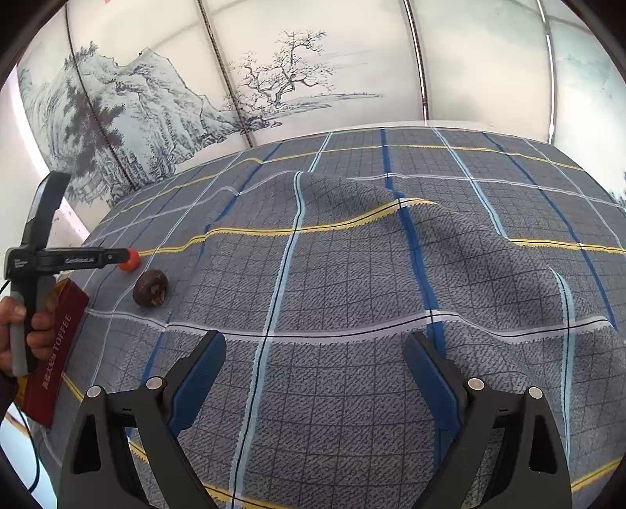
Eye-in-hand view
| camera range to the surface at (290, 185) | 265 mm |
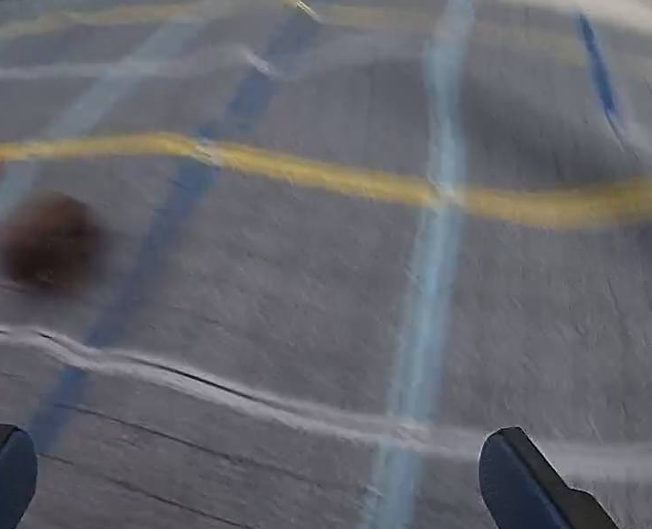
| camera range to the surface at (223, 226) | 208 mm |
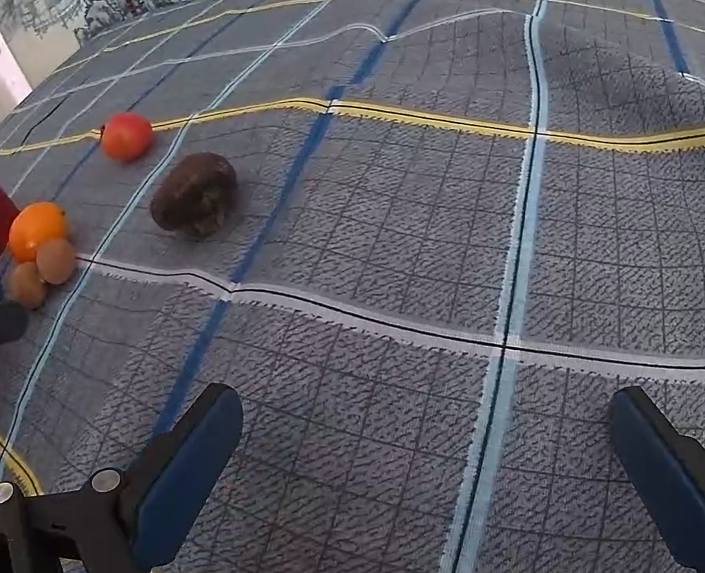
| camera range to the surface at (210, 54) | 332 mm |
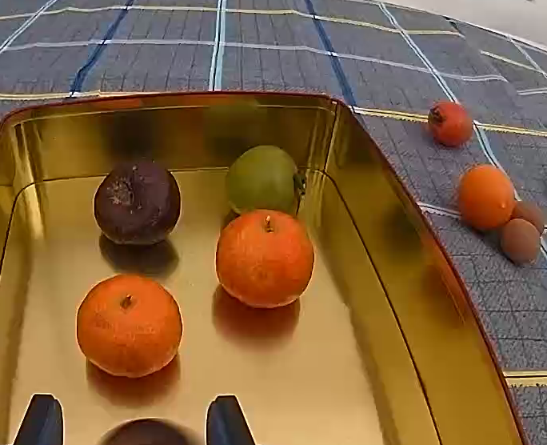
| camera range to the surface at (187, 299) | 206 mm |
